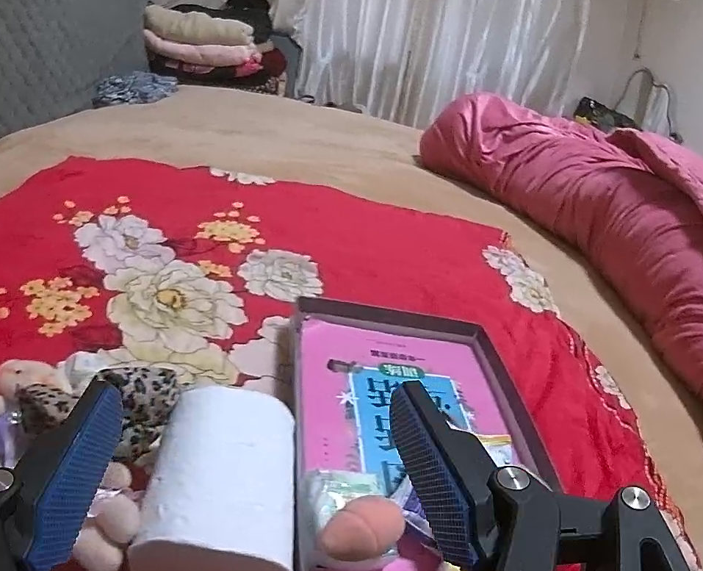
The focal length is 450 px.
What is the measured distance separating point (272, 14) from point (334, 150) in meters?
1.818

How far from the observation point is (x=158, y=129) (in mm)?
1013

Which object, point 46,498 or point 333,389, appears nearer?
point 46,498

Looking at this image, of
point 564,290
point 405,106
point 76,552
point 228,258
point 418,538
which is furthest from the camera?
point 405,106

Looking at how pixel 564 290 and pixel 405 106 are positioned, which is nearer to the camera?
pixel 564 290

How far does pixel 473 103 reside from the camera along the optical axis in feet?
3.899

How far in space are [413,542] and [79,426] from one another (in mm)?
278

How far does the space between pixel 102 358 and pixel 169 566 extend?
22.7 centimetres

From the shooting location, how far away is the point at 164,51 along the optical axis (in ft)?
5.500

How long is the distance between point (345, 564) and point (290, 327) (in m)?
0.275

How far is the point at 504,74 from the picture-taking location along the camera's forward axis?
2824 millimetres

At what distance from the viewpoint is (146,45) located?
1.643m

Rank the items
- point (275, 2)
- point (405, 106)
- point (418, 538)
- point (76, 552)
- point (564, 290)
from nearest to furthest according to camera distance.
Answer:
point (76, 552) < point (418, 538) < point (564, 290) < point (275, 2) < point (405, 106)

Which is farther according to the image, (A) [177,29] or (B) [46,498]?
(A) [177,29]

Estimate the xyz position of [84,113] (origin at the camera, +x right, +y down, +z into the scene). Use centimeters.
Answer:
(-74.4, -49.6, 106.0)

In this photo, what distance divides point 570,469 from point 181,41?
6.680 feet

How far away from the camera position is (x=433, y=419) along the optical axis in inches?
4.00

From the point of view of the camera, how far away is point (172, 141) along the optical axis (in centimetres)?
94.5

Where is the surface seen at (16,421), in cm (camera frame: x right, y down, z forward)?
(-21.3, 9.4, 22.7)

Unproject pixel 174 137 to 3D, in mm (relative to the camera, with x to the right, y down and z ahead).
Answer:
(-409, -352, 972)

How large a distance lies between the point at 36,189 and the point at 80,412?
0.679 m

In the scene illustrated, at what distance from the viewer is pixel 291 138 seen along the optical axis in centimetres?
120.9

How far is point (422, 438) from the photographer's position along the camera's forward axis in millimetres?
98
